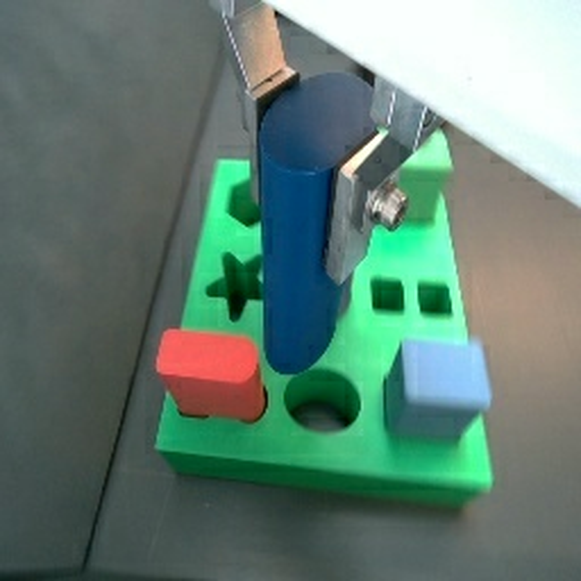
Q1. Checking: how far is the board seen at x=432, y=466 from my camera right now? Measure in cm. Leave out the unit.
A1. 23.8

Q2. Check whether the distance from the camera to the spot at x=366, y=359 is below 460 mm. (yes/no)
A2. yes

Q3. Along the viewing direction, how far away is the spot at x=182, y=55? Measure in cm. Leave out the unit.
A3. 47.8

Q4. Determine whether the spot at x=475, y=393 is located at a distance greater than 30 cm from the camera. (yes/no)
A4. no

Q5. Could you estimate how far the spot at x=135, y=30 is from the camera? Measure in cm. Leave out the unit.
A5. 42.4

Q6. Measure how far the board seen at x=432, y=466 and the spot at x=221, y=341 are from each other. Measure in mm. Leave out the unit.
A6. 154

